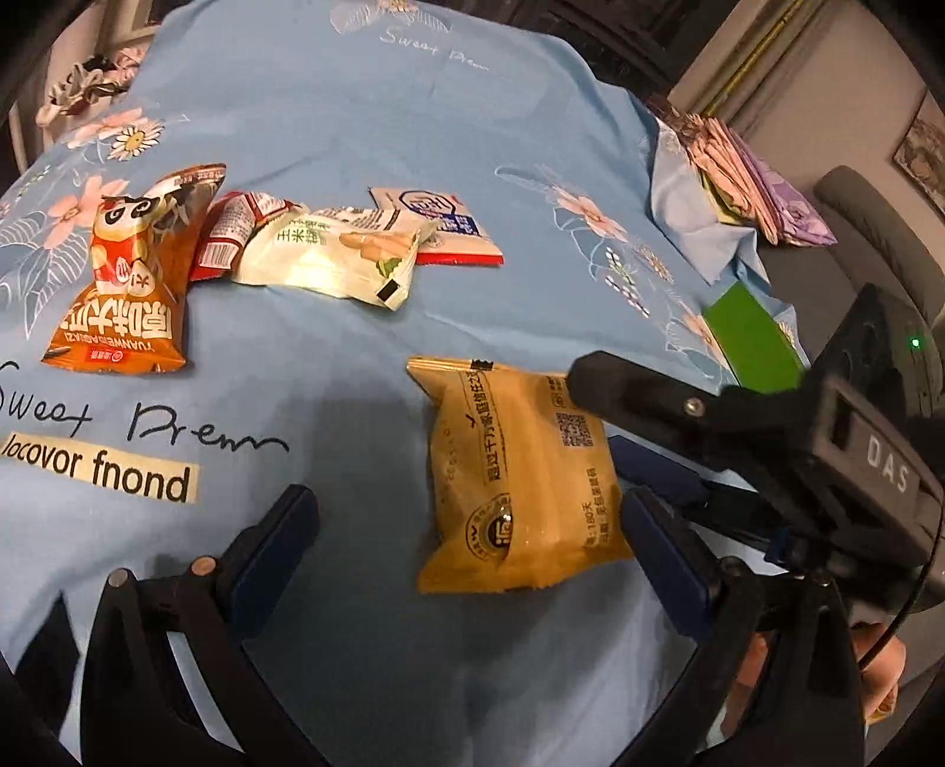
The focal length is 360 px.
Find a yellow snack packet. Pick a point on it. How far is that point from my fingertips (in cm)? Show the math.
Where the fingertips would meet: at (471, 481), depth ≈ 13.1 cm
Yellow snack packet: at (520, 478), depth ≈ 10.6 cm
Ahead = object depth - fingertip depth = 10.6 - 13.1 = -2.5 cm
Right of the fingertips ≈ 1.5 cm
Down from the fingertips ≈ -0.7 cm
Total distance = √(ahead² + right² + down²) = √((-2.5)² + 1.5² + (-0.7)²) = 3.0 cm
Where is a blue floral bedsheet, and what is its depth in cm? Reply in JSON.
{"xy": [355, 118], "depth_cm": 30.3}
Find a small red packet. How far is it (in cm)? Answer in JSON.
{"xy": [228, 236], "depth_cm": 13.3}
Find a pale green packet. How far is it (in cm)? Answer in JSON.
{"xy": [331, 254], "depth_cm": 14.9}
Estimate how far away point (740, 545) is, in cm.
17.4
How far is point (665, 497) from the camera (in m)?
0.148
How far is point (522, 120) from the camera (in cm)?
45.2
